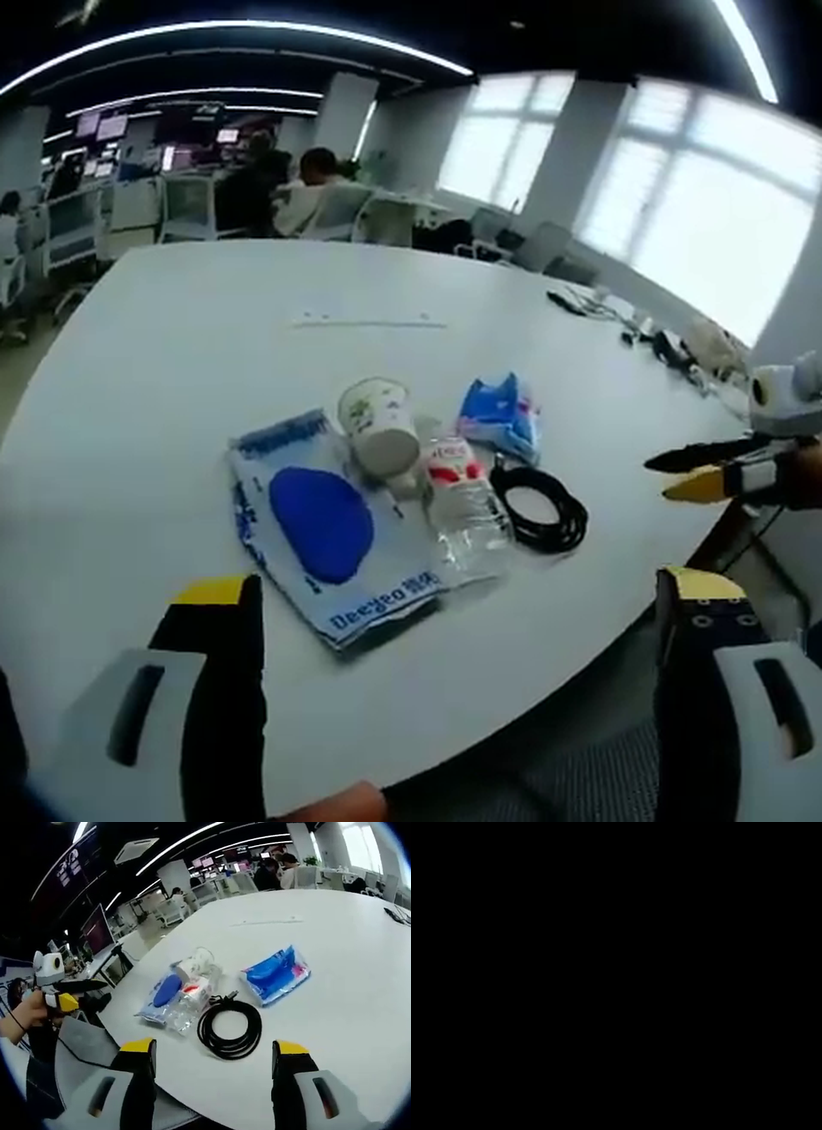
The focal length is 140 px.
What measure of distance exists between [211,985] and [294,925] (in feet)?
1.181

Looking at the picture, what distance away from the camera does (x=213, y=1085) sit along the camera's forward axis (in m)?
0.170

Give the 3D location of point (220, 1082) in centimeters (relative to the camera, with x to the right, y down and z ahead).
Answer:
(2.1, 15.9, 17.0)

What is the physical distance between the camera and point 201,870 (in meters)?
2.999

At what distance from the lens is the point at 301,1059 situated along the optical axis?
2.55 inches

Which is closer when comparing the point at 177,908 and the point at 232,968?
the point at 232,968

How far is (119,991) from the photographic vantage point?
55.3 cm

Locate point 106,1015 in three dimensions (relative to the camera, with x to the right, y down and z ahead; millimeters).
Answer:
(-393, 152, 455)

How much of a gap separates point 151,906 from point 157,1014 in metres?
5.477

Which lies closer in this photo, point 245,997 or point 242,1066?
point 242,1066

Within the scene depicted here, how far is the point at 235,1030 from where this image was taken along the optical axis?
0.751 feet

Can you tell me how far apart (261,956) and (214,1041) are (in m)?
0.240

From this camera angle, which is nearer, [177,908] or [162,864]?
[177,908]

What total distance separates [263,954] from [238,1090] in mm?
312

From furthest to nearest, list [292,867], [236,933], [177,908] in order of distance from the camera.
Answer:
1. [177,908]
2. [292,867]
3. [236,933]

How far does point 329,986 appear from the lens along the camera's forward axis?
0.201m

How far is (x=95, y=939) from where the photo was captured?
0.657 metres

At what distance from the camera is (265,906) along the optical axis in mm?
611

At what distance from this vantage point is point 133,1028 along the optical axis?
0.338m

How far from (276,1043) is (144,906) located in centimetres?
574.6

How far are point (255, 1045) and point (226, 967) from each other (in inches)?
8.81

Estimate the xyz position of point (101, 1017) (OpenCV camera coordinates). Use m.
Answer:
(-0.433, 0.169, 0.459)

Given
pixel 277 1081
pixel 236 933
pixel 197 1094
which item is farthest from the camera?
pixel 236 933
